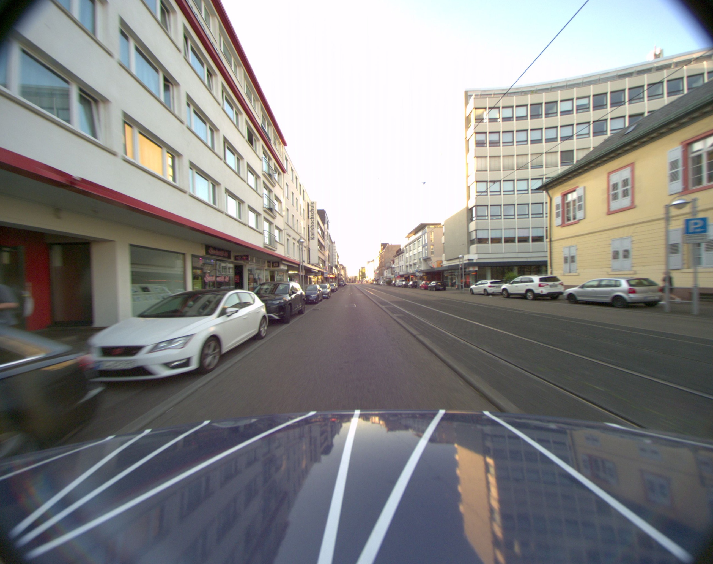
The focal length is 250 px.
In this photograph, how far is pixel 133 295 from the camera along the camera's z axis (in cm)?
849

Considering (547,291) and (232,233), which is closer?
(232,233)

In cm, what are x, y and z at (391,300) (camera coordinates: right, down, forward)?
(261, 121, 1925)

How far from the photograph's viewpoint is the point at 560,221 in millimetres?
19436

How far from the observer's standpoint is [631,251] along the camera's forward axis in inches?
573

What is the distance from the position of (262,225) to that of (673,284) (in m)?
24.0

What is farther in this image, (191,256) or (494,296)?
(494,296)

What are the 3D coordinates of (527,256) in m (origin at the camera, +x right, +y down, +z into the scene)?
(22.33, -3.71, 32.96)

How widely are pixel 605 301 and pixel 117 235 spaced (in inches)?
788

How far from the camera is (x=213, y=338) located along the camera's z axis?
4.57m

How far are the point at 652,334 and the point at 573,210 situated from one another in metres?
15.4

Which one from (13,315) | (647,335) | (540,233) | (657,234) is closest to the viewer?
(13,315)

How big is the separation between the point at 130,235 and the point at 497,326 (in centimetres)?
1179

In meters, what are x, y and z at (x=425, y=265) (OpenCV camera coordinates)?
(15.66, -4.43, 57.76)

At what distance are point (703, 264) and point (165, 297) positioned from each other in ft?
77.7

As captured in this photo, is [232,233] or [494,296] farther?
[494,296]

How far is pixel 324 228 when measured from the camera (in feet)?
207

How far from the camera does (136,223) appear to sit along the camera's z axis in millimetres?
6803

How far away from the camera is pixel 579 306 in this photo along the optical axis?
45.5 ft

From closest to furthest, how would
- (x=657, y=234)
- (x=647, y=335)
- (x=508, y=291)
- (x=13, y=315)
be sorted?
(x=13, y=315) < (x=647, y=335) < (x=657, y=234) < (x=508, y=291)

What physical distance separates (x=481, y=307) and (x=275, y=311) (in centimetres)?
1069

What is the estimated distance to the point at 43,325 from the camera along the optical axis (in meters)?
7.05

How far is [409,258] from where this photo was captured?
234 ft
